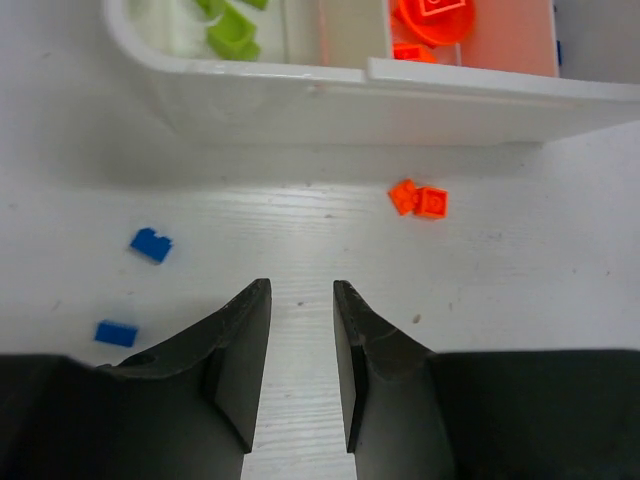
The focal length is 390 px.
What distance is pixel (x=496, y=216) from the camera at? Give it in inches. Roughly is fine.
Estimated at 10 in.
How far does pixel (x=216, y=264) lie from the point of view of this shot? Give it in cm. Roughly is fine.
Roughly 19 cm from the viewpoint.
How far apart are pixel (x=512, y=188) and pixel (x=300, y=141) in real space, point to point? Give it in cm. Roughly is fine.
Approximately 15 cm.
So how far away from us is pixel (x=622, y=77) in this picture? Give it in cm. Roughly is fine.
22 cm.
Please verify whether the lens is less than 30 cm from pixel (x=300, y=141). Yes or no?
Yes.
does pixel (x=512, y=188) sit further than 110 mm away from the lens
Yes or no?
Yes.
